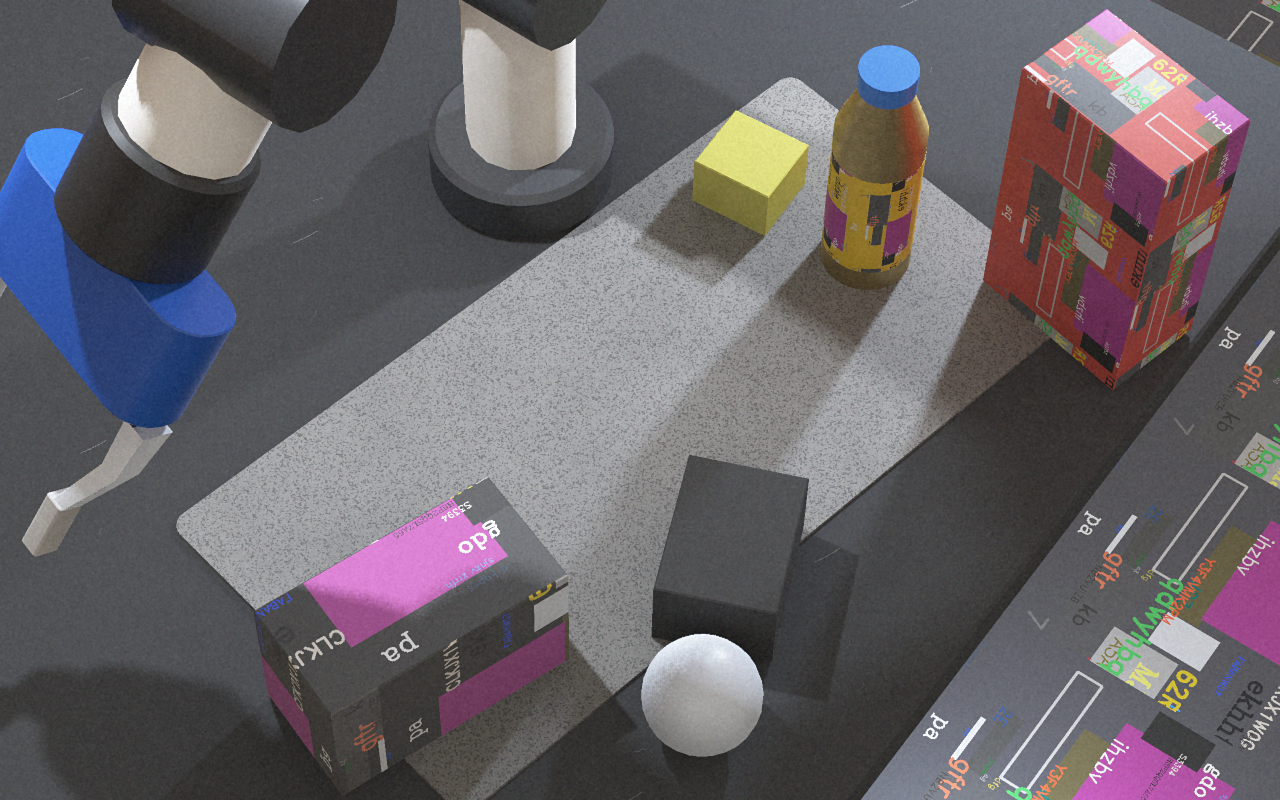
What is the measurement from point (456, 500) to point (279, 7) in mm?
336

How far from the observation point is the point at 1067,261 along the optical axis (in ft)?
4.813

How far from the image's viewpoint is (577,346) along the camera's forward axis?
151.3 centimetres

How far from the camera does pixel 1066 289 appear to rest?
1.482 m

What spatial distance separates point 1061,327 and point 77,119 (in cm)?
54.2

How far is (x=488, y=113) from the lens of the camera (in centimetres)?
150.6

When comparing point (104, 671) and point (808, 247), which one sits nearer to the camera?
point (104, 671)

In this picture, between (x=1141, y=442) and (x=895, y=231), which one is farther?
(x=1141, y=442)

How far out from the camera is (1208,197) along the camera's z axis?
4.644ft

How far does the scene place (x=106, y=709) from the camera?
139.0cm

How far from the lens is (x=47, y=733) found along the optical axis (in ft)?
4.534

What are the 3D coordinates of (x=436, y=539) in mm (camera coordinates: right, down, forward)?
(-94, 64, 1353)

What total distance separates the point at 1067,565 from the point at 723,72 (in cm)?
80.7

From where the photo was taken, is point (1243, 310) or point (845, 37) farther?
point (1243, 310)

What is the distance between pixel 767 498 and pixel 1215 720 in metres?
0.928

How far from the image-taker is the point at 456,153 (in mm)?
1542

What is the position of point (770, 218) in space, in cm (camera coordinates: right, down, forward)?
(6.9, -9.6, 154.9)
